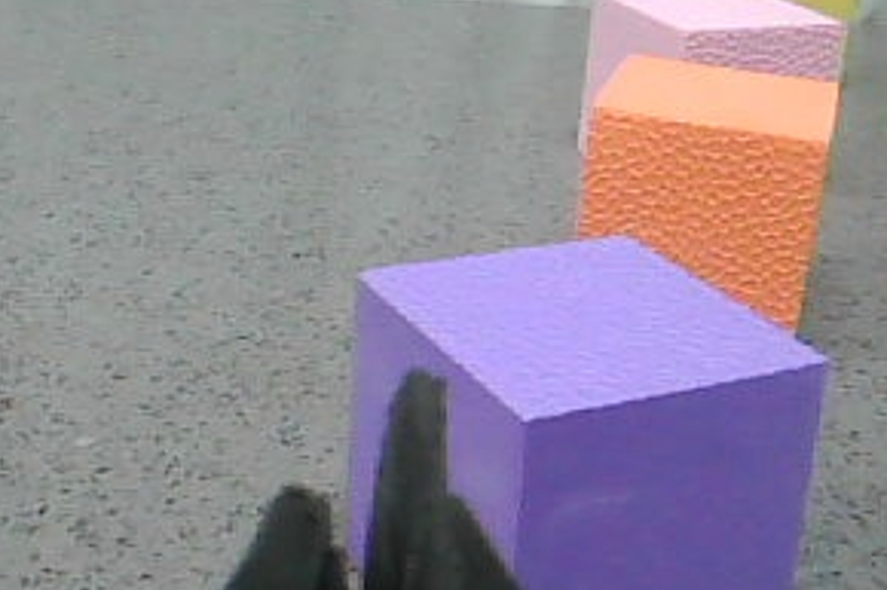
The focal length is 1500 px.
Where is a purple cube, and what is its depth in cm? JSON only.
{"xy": [604, 450], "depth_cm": 23.2}
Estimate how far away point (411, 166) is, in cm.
51.5
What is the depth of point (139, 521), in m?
0.30
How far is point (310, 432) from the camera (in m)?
0.34
